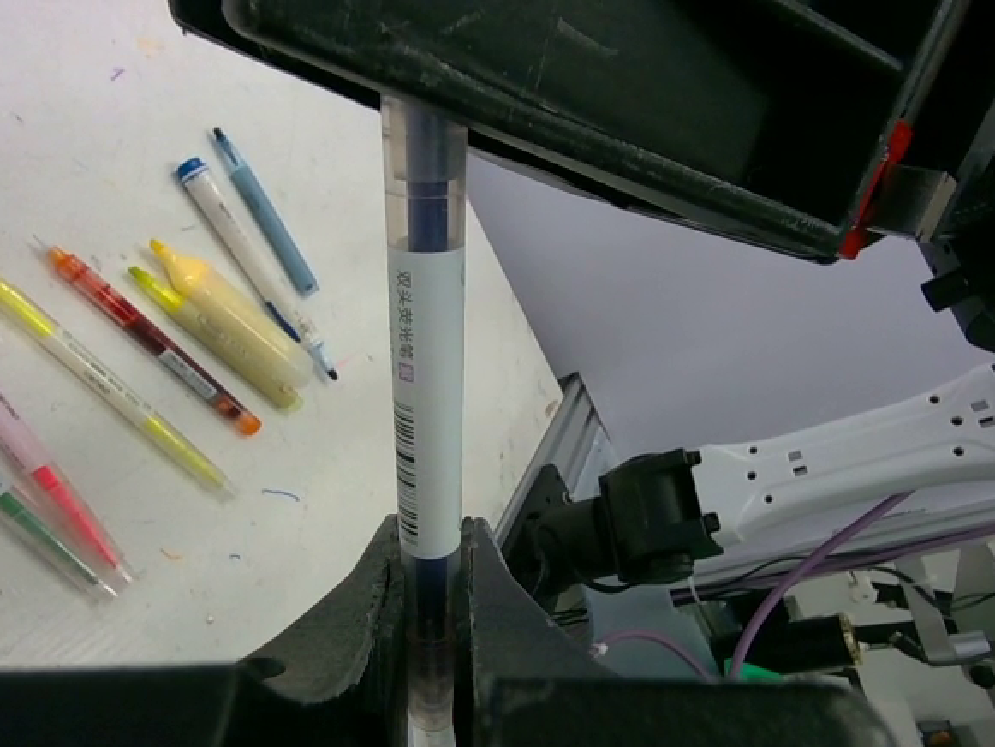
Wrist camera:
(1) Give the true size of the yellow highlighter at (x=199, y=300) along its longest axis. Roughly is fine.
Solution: About 85 mm
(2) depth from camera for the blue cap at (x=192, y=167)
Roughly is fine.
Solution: About 343 mm
